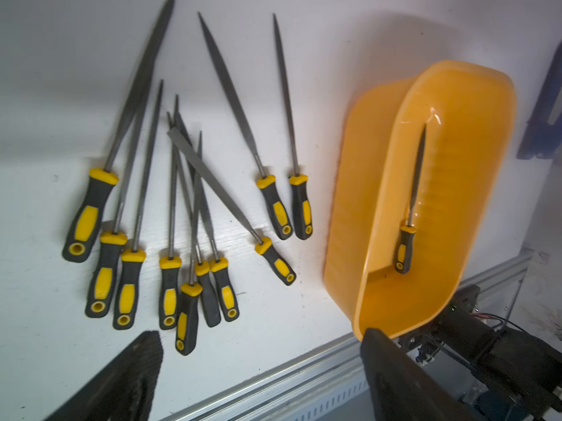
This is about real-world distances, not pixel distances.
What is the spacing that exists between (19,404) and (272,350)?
22.5cm

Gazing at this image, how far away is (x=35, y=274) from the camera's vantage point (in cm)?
15.1

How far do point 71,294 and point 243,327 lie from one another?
15.5 cm

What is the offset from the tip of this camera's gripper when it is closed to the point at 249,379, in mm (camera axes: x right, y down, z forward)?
(-31, 139, 186)

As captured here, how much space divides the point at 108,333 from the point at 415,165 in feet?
1.162

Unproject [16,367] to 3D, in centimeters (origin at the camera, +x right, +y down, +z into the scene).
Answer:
(-19.7, 11.0, 16.2)

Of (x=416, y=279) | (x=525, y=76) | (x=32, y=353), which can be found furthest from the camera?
(x=525, y=76)

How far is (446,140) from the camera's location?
0.946 feet

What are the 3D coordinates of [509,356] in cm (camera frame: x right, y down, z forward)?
(31.6, 19.0, 35.6)

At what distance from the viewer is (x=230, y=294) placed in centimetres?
21.4

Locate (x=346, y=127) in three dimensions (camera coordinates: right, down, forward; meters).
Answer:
(0.061, -0.074, 0.228)

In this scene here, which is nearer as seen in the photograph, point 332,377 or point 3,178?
point 3,178

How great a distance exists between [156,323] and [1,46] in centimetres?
20.2

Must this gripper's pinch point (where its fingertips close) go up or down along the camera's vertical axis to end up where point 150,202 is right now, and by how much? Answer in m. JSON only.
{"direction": "up", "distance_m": 0.055}

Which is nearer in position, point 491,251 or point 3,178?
point 3,178

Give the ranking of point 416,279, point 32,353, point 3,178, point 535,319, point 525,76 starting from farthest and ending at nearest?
point 535,319 → point 525,76 → point 416,279 → point 32,353 → point 3,178

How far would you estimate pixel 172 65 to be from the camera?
15.2 centimetres

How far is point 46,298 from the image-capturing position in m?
0.158

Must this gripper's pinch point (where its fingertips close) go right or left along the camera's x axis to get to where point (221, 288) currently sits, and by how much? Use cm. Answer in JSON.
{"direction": "left", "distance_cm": 4.6}

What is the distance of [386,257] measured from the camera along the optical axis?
1.072 ft

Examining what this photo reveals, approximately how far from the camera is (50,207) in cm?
14.4

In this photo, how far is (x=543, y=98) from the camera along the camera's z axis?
0.385 m

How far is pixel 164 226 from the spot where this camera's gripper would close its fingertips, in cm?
12.8

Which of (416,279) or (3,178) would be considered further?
(416,279)

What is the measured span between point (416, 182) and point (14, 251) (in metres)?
0.377

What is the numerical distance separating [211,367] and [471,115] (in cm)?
36.5

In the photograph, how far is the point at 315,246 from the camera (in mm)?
265
